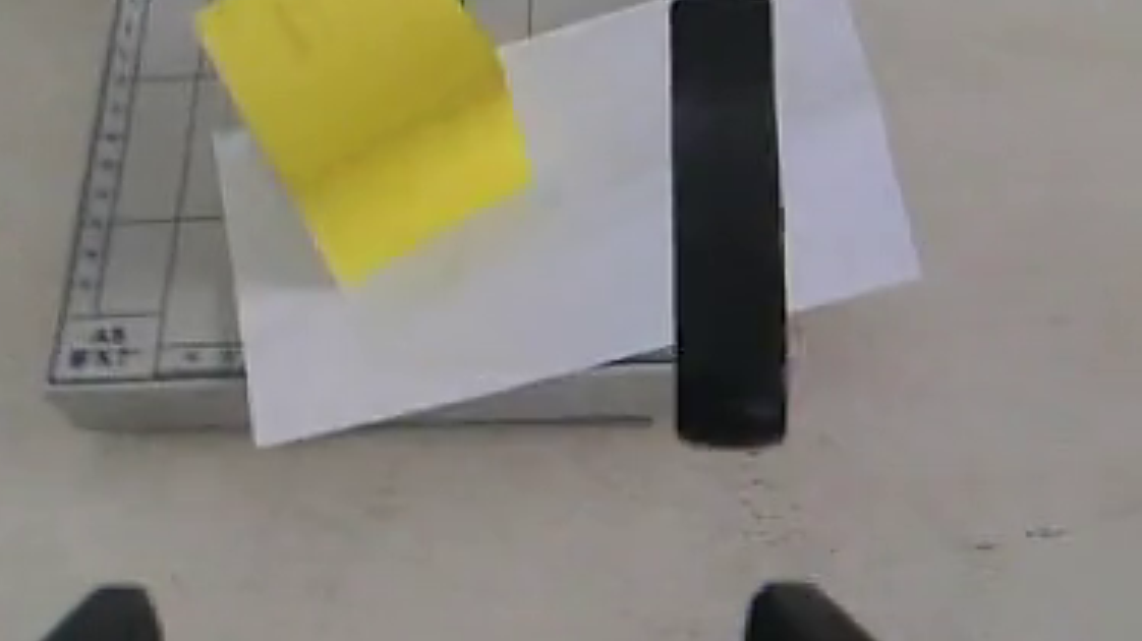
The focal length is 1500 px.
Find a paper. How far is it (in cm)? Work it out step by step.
Location: (364, 80)
Edge pixels: (263, 154), (484, 30)
Size in the image = √((484 - 263)² + (154 - 30)²) = 253 px
Physical size ≈ 6.2 cm
Distance = focal length × physical size / size in the image = 1500 × 6.2 / 253 = 36.8 cm
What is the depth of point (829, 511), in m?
0.398
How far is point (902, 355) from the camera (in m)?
0.413
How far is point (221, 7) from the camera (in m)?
0.385
